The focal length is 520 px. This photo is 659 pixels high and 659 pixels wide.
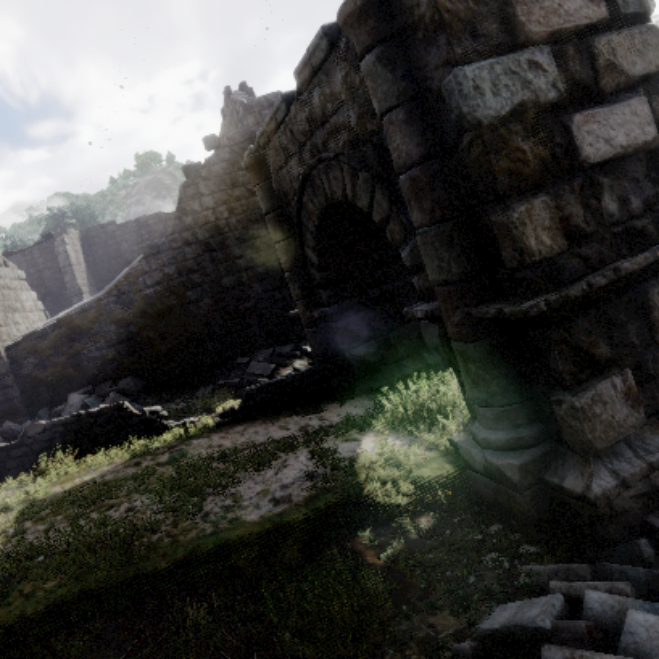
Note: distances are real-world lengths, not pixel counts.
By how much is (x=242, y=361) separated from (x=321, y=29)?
938 cm

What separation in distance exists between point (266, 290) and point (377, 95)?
10.7 metres

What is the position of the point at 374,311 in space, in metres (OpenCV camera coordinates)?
(0.88, -0.40, 10.44)

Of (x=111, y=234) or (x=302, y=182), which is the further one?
(x=111, y=234)

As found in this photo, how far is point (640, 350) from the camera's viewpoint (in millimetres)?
5254

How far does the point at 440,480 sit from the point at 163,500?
11.4 ft

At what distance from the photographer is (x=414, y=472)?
21.4 ft

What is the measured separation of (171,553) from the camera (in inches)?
219

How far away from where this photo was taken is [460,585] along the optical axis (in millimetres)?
4938

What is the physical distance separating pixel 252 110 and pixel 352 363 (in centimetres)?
877

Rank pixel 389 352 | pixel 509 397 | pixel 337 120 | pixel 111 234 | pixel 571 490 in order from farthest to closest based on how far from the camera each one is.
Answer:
pixel 111 234
pixel 389 352
pixel 337 120
pixel 509 397
pixel 571 490

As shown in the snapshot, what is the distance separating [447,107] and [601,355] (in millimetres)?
2781

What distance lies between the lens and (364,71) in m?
5.29

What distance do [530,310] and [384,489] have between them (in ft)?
9.30

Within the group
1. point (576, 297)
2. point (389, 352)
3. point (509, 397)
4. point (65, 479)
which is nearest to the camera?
point (576, 297)

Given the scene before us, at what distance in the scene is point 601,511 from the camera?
485 centimetres

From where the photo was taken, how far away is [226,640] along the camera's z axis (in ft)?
15.3

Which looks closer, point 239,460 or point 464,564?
point 464,564

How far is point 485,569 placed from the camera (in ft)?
16.7

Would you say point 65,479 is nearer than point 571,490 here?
No

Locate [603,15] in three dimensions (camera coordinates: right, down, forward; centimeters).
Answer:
(269, -311, 496)

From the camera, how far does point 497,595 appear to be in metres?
4.75

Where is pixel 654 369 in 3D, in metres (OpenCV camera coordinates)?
(3.20, 0.37, 5.32)
